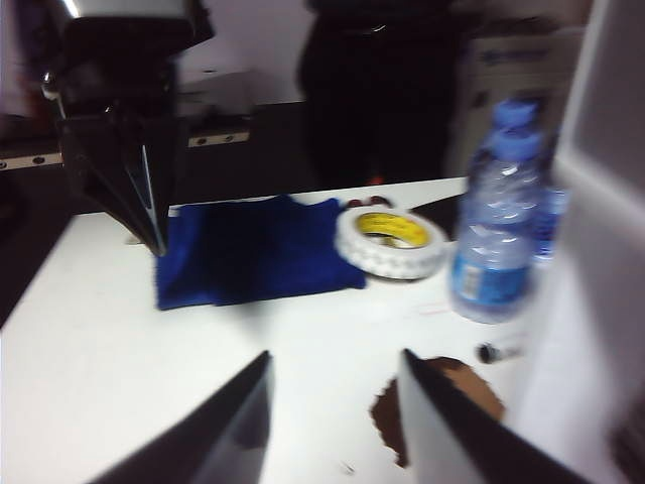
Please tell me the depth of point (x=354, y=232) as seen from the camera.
Approx. 46.1 cm
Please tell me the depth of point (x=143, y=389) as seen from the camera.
Approx. 35.5 cm
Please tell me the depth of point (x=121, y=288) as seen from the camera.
Approx. 46.7 cm
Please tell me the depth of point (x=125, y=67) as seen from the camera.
Approx. 26.2 cm
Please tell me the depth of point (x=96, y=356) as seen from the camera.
Approx. 38.7 cm
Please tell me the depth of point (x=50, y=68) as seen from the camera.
Approx. 24.7 cm
